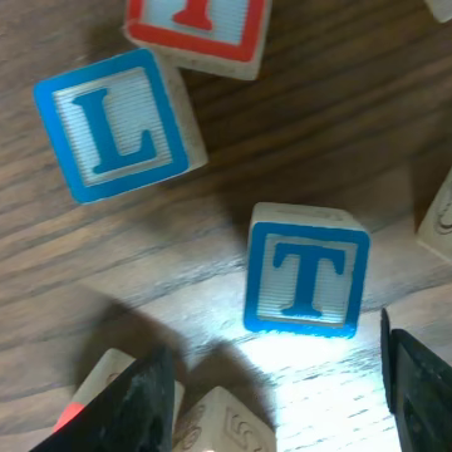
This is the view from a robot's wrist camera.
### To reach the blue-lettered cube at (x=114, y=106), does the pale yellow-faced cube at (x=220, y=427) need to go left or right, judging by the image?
left

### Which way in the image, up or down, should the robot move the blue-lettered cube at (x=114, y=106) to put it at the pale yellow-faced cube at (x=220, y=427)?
down

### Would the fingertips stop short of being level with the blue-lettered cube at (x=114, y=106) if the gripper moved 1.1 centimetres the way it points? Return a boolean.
true

